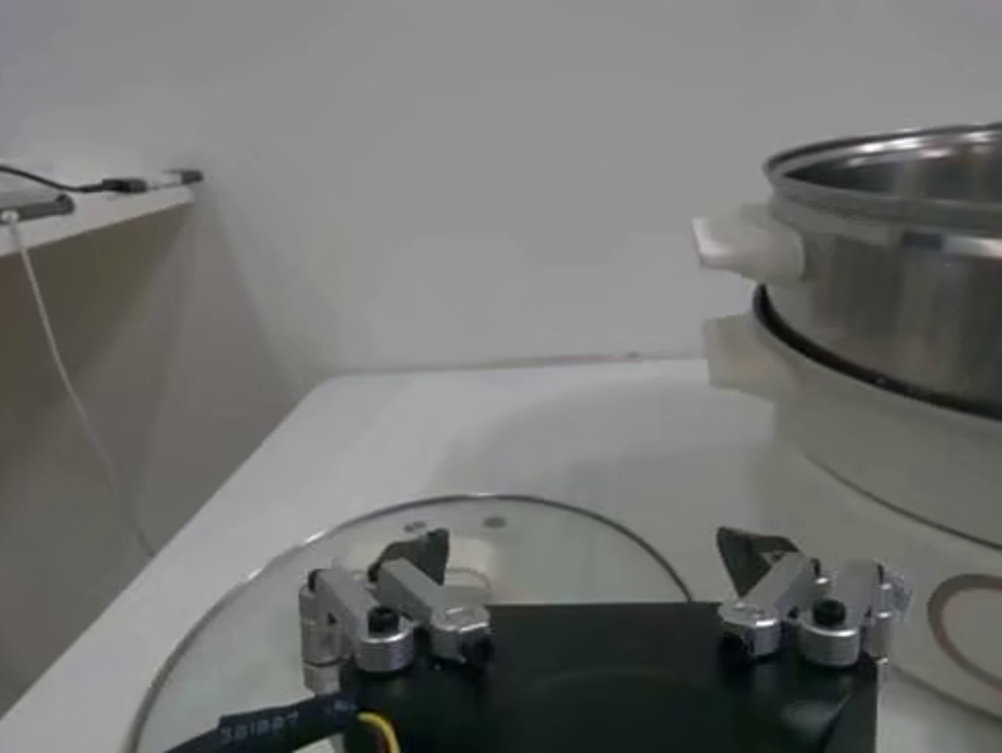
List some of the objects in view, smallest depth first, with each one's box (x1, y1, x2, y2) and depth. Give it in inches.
- glass lid: [127, 495, 691, 753], 14.2 in
- white cable: [0, 211, 155, 557], 18.3 in

